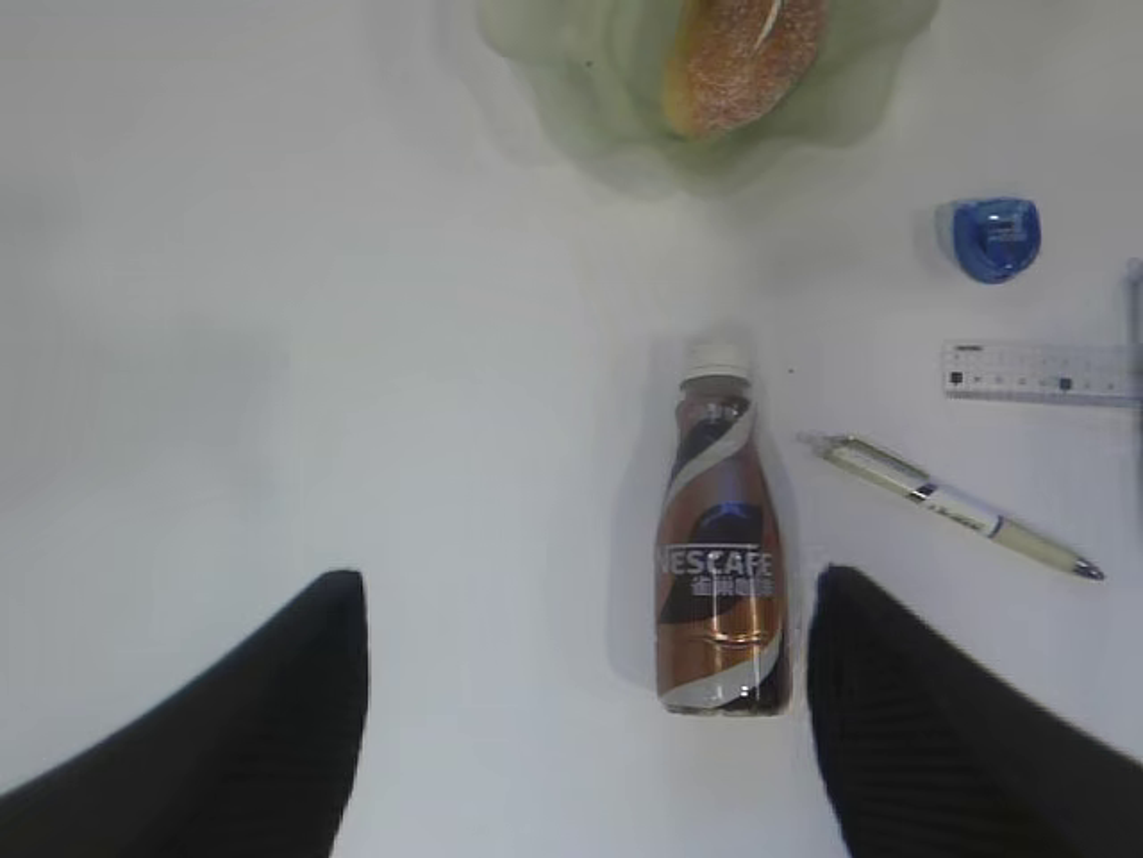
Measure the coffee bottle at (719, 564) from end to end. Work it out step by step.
Physical span ≈ 16.2 cm
Edge pixels: (711, 343), (725, 713)
Apparent span = √((725 - 711)² + (713 - 343)²) = 370 px
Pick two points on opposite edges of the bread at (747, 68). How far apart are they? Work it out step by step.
Physical span ≈ 6.9 cm
Edge pixels: (667, 68), (808, 68)
Apparent span = 808 - 667 = 141 px
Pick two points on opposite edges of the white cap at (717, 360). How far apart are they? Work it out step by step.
Physical span ≈ 2.8 cm
Edge pixels: (687, 362), (748, 360)
Apparent span = √((748 - 687)² + (362 - 360)²) = 61 px
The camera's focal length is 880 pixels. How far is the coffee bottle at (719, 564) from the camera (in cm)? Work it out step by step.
Distance from the camera = focal length × physical span / apparent span = 880 × 16.2 / 370 = 38.5 cm
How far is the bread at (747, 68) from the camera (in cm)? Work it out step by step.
Distance from the camera = focal length × physical span / apparent span = 880 × 6.9 / 141 = 43.1 cm
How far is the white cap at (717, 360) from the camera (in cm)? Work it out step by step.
Distance from the camera = focal length × physical span / apparent span = 880 × 2.8 / 61 = 40.4 cm
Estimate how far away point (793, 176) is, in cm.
45.7
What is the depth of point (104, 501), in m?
0.446
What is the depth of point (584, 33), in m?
0.470
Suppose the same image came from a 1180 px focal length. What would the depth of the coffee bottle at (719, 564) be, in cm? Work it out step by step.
Distance from the camera = focal length × physical span / apparent span = 1180 × 16.2 / 370 = 51.7 cm
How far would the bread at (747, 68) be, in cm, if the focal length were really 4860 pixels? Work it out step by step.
Distance from the camera = focal length × physical span / apparent span = 4860 × 6.9 / 141 = 237.8 cm
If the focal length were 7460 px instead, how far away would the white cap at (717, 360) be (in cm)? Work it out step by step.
Distance from the camera = focal length × physical span / apparent span = 7460 × 2.8 / 61 = 342.4 cm
